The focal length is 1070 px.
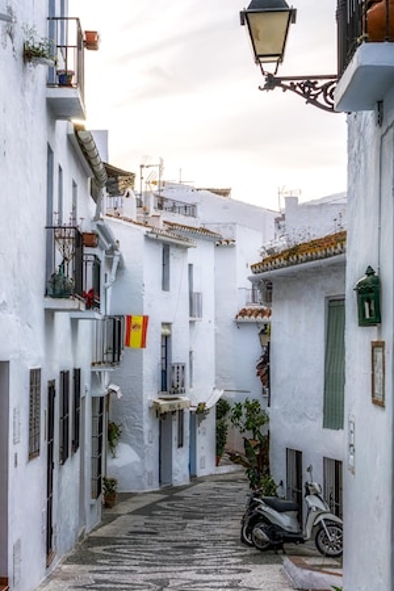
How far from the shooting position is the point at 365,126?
7830 millimetres

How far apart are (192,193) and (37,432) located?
36000mm

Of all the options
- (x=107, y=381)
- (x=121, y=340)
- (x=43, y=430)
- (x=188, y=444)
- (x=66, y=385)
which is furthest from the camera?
(x=188, y=444)

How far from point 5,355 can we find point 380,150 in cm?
593

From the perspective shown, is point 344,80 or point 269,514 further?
point 269,514

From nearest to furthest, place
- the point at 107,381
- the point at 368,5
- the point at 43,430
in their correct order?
the point at 368,5, the point at 43,430, the point at 107,381

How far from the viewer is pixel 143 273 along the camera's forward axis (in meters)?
34.9

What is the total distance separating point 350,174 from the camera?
8.66 meters

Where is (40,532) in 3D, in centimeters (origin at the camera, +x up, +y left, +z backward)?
(-319, 211, -1449)

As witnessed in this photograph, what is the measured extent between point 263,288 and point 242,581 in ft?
25.6

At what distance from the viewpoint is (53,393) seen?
1595 centimetres

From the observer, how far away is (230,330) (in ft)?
147

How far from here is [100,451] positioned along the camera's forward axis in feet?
83.9

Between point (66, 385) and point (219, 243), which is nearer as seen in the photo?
point (66, 385)

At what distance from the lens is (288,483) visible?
1906 centimetres

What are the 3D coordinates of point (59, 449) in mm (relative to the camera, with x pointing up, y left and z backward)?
(-2419, 2153, -16852)

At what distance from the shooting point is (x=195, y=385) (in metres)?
40.4

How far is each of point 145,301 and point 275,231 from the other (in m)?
16.0

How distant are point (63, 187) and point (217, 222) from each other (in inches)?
1267

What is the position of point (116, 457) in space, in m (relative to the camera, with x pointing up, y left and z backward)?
(-5.11, 2.55, -33.88)

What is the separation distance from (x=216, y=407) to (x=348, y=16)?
35558mm

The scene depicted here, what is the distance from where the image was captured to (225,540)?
66.8 ft
